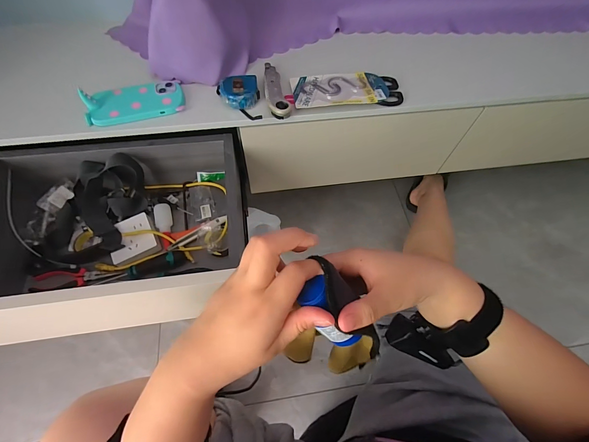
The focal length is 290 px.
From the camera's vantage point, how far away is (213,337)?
21.0cm

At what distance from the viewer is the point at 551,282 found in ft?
2.859

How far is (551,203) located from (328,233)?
87.0 centimetres

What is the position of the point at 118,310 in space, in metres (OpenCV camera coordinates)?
(-0.440, 0.225, 0.720)

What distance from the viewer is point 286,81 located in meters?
0.567

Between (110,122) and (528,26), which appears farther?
(528,26)

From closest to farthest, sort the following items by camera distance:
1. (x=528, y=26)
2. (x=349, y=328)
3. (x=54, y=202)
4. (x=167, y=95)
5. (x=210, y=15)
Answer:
(x=349, y=328)
(x=210, y=15)
(x=167, y=95)
(x=54, y=202)
(x=528, y=26)

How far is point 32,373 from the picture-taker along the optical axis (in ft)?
2.297

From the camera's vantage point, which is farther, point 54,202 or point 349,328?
point 54,202

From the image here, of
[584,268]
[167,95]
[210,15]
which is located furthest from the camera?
[584,268]

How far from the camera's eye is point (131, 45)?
1.963ft

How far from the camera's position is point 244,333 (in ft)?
0.676

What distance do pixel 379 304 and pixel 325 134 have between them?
66.6 centimetres

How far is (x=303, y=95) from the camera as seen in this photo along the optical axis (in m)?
0.535

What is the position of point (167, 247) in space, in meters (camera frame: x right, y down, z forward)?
(-0.261, 0.055, 0.592)

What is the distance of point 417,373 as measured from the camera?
439mm

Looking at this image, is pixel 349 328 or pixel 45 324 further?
pixel 45 324

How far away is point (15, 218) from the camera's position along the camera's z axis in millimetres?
544

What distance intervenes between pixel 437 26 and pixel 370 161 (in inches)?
13.64

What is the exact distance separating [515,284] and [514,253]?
97 mm

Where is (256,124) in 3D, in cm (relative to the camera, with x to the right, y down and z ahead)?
(-7.0, -17.7, 52.6)

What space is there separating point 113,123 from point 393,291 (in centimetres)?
52.5
